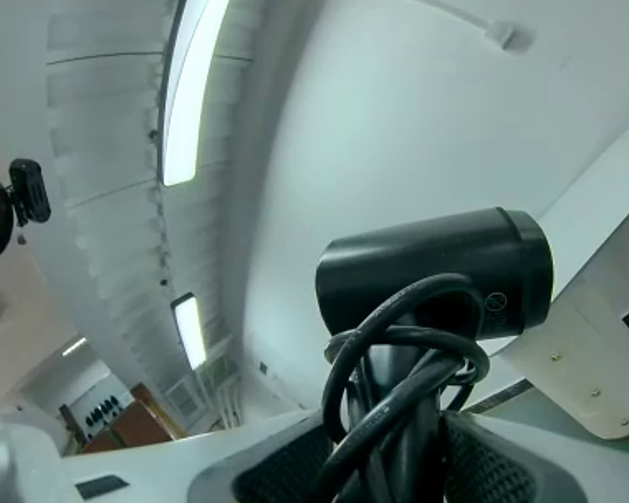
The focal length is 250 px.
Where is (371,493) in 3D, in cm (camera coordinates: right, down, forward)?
(1.4, 8.3, 6.1)

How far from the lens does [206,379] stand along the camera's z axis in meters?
3.292

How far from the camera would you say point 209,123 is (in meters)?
1.654

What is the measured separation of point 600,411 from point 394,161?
4.377 ft

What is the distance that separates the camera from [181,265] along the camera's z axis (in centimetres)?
220.3

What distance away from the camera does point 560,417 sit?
64.8 cm

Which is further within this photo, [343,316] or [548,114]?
[548,114]

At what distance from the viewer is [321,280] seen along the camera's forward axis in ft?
0.455

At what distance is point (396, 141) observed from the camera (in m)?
1.115

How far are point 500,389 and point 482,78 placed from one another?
5.703 feet

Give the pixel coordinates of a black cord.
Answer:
(391,369)

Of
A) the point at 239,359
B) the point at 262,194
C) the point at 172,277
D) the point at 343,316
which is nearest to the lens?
the point at 343,316

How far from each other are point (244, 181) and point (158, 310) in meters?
1.378

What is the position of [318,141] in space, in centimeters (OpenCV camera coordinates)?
(0.4, -61.4, 139.7)

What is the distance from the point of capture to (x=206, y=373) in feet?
10.626

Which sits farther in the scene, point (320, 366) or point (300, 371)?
point (300, 371)

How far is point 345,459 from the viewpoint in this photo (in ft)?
0.228

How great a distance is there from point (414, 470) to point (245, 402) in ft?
18.845
